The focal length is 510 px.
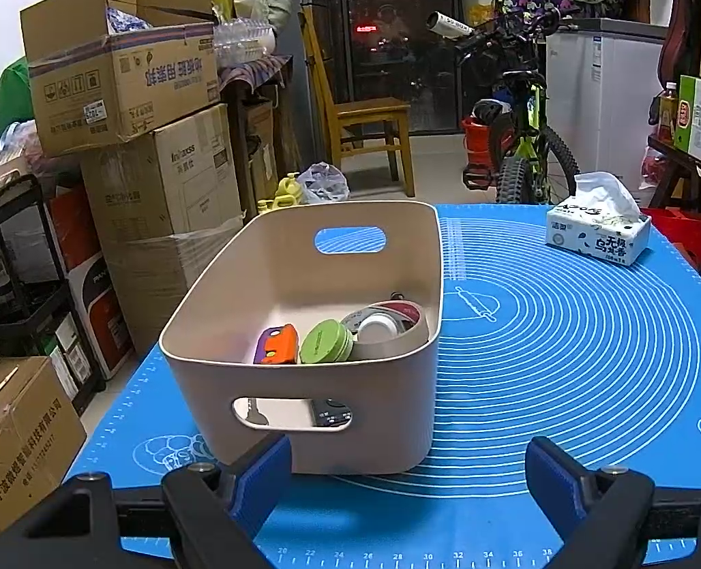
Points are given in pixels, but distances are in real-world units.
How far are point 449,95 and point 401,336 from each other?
322.0cm

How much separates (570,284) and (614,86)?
1226 millimetres

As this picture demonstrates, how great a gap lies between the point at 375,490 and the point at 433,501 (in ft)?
0.144

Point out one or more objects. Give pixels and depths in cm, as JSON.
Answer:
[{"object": "blue mat", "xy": [561, 354], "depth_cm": 46.8}, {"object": "tissue box", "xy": [600, 232], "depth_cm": 62.6}, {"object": "green lid", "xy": [327, 341], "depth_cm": 44.0}, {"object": "tape roll", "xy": [387, 324], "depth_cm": 45.1}, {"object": "orange-and-purple toy", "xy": [276, 344], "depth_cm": 50.2}]

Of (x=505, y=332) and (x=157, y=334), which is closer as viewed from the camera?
(x=505, y=332)

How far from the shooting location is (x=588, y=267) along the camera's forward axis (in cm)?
62.6

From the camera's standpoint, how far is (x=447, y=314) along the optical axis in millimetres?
560

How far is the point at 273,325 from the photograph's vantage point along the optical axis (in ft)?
1.877

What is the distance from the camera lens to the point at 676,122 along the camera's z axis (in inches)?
47.88

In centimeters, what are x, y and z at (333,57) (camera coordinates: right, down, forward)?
(-14.6, -148.0, 309.9)

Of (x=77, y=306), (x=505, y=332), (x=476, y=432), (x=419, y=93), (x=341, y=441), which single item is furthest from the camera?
(x=419, y=93)

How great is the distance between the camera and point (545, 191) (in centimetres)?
114.9

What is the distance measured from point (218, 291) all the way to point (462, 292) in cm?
29.0

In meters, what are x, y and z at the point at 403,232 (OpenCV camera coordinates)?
(0.058, -0.058, 0.565)

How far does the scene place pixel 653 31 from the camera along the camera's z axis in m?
1.313

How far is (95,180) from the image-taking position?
1132 mm

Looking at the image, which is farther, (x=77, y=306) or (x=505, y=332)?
(x=77, y=306)

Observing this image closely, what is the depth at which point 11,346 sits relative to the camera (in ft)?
3.416
